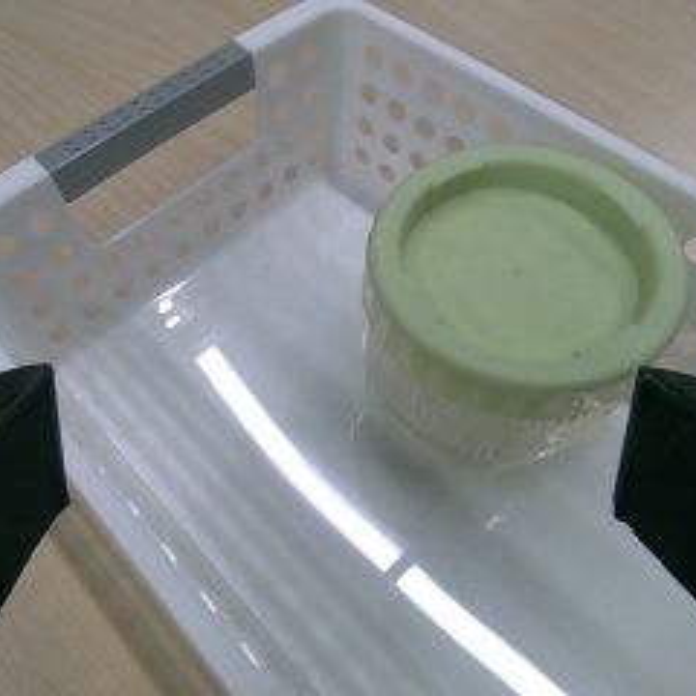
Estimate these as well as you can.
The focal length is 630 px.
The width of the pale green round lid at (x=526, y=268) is 7.8 centimetres.
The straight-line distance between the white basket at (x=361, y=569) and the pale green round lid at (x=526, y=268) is 10.3 centimetres.
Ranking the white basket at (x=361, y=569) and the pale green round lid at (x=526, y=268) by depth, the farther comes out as the white basket.
